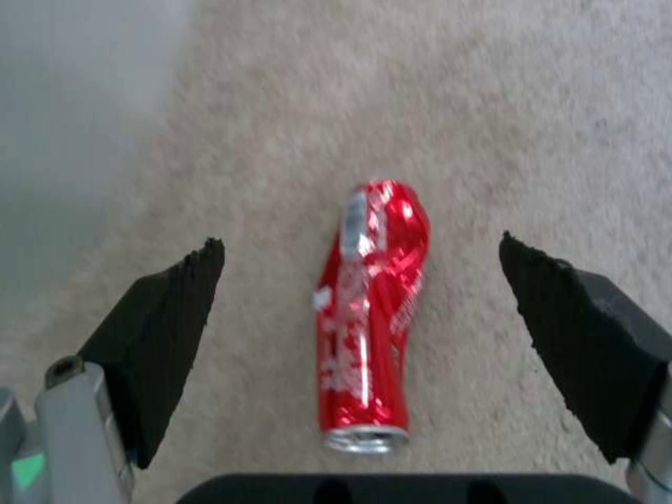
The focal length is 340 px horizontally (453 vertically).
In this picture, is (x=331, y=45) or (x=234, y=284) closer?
(x=234, y=284)

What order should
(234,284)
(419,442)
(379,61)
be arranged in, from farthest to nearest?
(379,61)
(234,284)
(419,442)

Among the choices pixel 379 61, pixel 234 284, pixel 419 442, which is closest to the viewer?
pixel 419 442

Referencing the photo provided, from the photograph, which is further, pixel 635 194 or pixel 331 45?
pixel 331 45

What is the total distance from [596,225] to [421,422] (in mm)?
174

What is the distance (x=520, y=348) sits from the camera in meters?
0.233

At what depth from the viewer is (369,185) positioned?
0.785ft

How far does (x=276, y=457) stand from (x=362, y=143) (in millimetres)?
207

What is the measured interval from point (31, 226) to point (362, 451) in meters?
0.348

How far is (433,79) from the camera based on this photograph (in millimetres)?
327

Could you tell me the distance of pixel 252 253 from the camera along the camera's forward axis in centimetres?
29.0

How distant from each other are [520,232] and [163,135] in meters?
0.339

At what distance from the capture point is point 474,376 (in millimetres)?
231

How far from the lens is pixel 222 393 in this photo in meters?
0.253

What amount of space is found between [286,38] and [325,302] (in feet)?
0.836

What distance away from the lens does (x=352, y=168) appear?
30.3 cm

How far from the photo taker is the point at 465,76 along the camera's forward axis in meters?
0.323

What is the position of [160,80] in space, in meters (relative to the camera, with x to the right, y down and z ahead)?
(-0.195, -0.142, 0.376)

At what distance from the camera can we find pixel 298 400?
0.794ft

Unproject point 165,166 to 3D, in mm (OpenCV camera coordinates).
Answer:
(-166, -63, 331)

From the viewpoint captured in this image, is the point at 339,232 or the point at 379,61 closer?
the point at 339,232

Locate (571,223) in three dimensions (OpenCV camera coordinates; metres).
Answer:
(0.179, -0.016, 0.259)

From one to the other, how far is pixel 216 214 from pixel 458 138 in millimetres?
221
